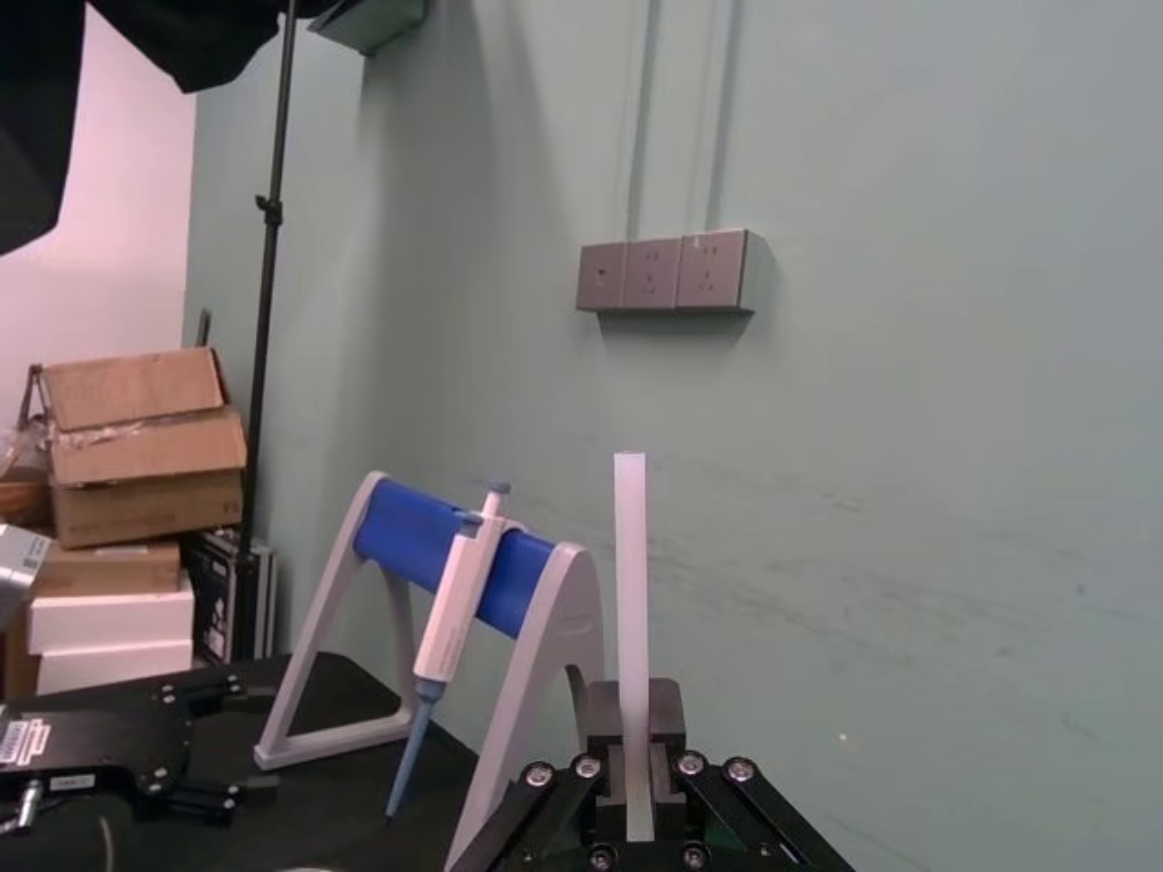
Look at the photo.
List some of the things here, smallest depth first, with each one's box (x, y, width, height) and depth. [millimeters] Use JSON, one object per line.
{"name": "white pipette", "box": [385, 483, 133, 336], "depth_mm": 503}
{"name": "wall power socket", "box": [576, 229, 198, 85], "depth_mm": 792}
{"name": "white box", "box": [36, 639, 157, 55], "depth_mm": 1532}
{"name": "white box", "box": [27, 574, 167, 80], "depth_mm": 1539}
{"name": "brown cardboard box", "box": [4, 605, 36, 98], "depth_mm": 1540}
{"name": "brown cardboard box", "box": [33, 541, 147, 57], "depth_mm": 1634}
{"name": "brown cardboard box", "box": [36, 349, 209, 200], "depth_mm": 1668}

